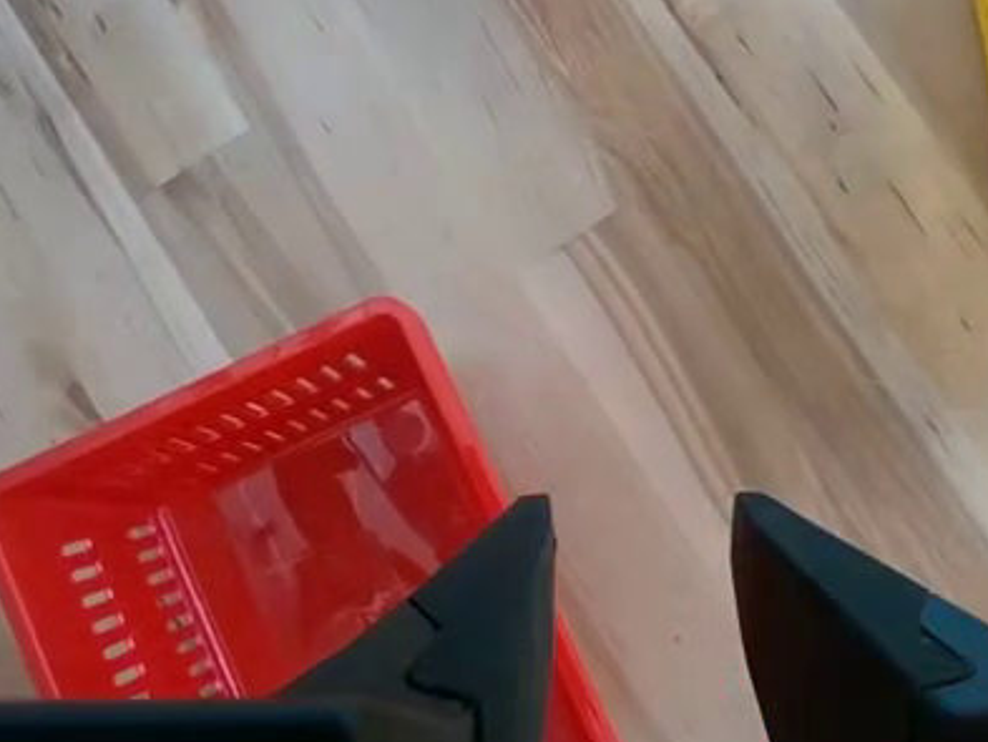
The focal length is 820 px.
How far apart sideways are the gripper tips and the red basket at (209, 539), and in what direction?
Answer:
121 mm to the left
